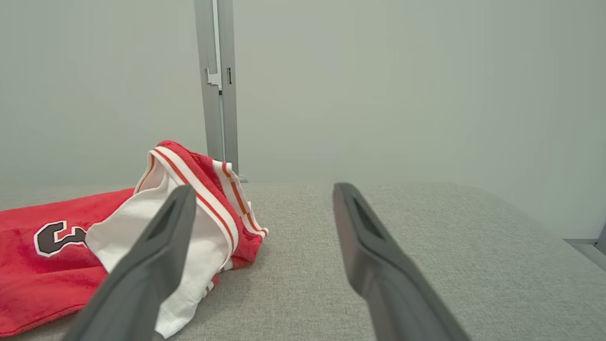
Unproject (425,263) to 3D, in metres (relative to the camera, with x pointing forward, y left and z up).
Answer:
(0.367, -0.122, -0.094)

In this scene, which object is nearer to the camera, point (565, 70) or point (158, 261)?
point (158, 261)

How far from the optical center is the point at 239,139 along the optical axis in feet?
2.442

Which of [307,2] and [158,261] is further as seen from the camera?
[307,2]

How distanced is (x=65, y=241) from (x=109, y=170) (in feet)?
1.671

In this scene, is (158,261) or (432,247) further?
(432,247)

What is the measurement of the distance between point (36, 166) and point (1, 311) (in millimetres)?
614

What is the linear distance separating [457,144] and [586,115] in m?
0.278

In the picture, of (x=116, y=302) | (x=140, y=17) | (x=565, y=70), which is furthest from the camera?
(x=565, y=70)

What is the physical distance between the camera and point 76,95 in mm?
658

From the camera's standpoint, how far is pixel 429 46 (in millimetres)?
698

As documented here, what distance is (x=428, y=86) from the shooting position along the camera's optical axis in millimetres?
732

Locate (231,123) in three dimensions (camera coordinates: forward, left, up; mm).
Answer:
(726, 153, 101)

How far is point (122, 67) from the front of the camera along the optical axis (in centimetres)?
64.8

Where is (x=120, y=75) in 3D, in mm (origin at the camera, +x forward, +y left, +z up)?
(655, 374, 196)

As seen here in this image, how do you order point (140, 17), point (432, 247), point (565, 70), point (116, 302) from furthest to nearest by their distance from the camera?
point (565, 70) > point (140, 17) > point (432, 247) > point (116, 302)

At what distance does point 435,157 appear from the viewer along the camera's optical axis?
80.4 cm

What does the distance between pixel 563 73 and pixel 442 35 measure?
0.274 meters

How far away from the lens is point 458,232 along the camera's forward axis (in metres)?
0.430

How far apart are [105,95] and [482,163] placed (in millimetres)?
838

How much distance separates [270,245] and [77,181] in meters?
0.615

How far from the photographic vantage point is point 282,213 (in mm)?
431

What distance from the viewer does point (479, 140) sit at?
79.9 cm
